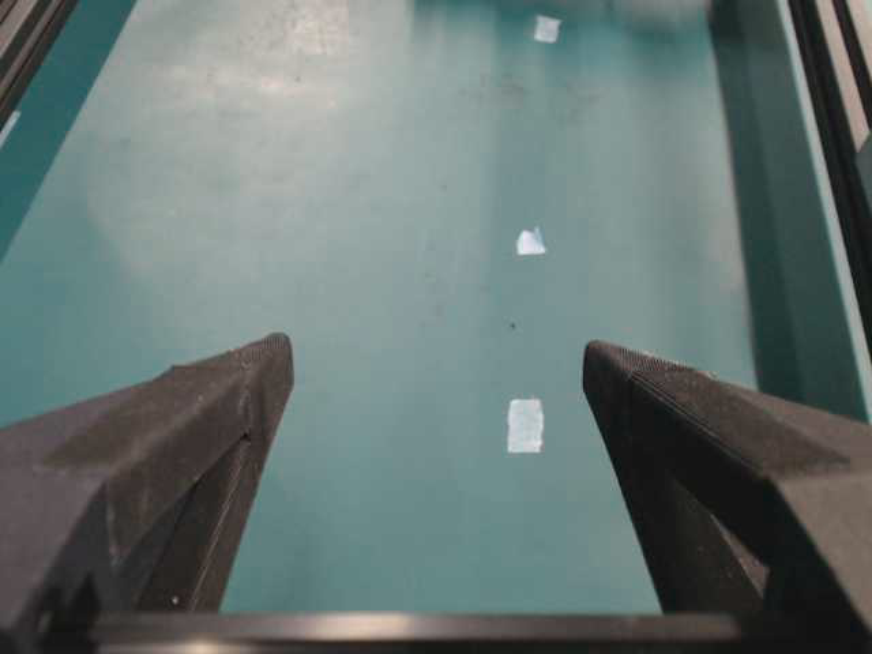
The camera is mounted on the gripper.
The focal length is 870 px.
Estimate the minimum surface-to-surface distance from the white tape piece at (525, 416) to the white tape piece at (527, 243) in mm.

58

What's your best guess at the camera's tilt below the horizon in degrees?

54

